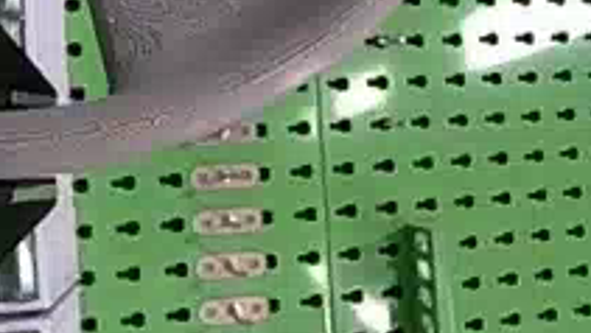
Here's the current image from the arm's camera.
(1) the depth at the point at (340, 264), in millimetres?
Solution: 691 mm
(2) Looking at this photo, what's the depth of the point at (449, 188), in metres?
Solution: 0.717 m
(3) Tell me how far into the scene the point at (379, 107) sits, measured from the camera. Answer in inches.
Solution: 27.7 in
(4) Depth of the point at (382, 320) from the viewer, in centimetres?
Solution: 69.8 cm
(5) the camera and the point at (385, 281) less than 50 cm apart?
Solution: nope
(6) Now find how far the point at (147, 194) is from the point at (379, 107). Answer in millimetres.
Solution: 280 mm
